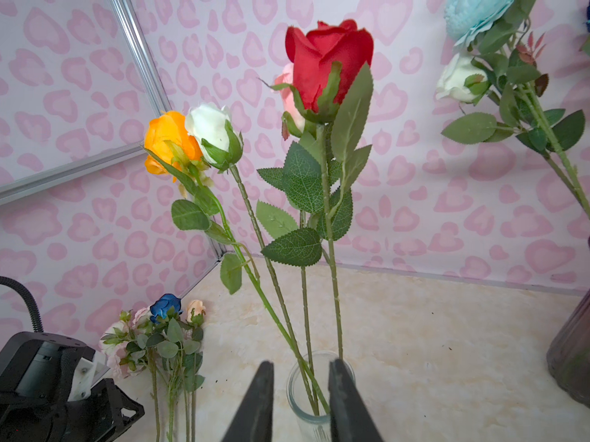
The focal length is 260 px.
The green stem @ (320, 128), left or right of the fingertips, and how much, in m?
Right by 0.019 m.

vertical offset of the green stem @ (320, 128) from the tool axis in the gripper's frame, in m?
Up by 0.064 m.

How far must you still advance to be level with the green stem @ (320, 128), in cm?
Approximately 14.4 cm.

